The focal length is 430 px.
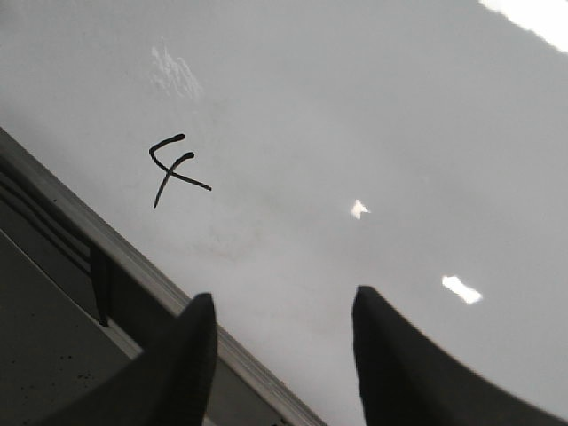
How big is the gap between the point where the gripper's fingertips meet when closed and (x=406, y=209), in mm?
204

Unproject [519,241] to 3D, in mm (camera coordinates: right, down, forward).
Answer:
(149, 24, 282)

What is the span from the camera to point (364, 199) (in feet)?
1.02

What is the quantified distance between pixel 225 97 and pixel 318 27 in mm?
86

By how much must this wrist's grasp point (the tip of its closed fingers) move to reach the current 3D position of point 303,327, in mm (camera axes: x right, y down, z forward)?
(11, 62, 213)

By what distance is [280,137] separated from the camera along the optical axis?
1.071ft

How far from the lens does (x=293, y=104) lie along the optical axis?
1.055 ft

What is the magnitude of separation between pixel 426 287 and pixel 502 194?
7.9 centimetres

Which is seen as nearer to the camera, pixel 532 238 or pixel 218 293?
pixel 532 238

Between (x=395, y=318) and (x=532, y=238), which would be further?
(x=532, y=238)

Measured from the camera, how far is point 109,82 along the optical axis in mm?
365

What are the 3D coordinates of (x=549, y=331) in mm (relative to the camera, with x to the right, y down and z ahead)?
(168, 82, 280)

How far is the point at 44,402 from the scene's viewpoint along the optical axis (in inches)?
39.38

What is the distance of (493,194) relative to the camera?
0.935 ft

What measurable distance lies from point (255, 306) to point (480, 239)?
6.74 inches

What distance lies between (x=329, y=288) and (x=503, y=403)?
259 millimetres

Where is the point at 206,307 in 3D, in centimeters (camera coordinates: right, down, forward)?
(-1.9, 2.4, 10.2)

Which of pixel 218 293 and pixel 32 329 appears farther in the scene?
pixel 32 329

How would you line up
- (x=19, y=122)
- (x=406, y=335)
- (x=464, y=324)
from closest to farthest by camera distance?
(x=406, y=335) → (x=464, y=324) → (x=19, y=122)

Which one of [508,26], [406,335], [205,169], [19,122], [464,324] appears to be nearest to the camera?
[406,335]

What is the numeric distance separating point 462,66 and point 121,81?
0.26 m

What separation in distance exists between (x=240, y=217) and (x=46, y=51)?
9.06 inches

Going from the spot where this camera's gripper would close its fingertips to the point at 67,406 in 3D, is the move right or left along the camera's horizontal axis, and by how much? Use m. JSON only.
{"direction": "left", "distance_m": 0.033}

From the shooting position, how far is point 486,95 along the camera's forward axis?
281 millimetres

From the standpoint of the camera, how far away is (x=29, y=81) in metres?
0.39

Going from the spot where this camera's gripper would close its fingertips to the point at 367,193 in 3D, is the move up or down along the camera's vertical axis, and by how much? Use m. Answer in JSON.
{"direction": "up", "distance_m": 0.040}

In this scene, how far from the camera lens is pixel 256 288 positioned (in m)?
0.34
